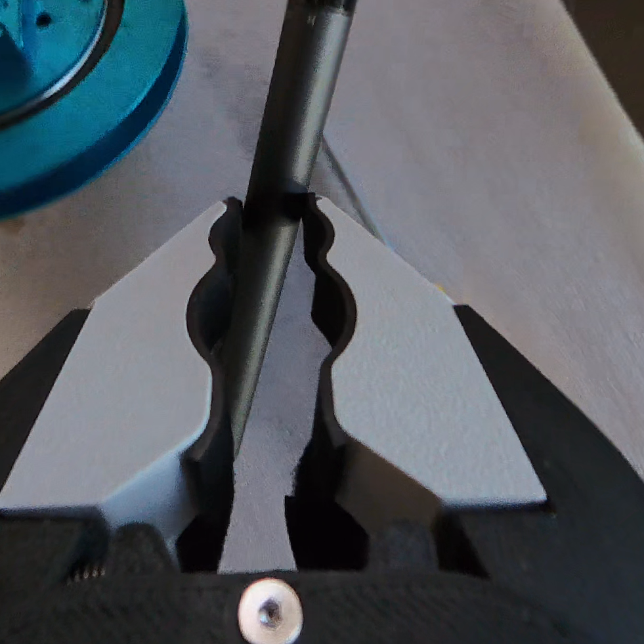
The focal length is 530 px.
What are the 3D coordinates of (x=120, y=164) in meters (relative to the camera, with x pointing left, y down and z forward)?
(0.077, -0.060, 0.188)

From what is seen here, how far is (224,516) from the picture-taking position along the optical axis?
0.684ft

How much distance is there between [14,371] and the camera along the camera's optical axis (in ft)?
0.263

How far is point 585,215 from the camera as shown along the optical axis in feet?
0.547

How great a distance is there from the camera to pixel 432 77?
6.48 inches

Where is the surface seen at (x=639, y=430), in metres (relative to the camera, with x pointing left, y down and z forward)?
(-0.096, 0.031, 0.178)

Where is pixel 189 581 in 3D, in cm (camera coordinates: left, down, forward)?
(1.4, 2.5, 5.6)

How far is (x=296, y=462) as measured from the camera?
20.0 centimetres

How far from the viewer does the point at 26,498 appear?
0.065m

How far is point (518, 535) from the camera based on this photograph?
6.7cm

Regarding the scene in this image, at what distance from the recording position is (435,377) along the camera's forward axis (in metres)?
0.084

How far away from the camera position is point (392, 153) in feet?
0.562
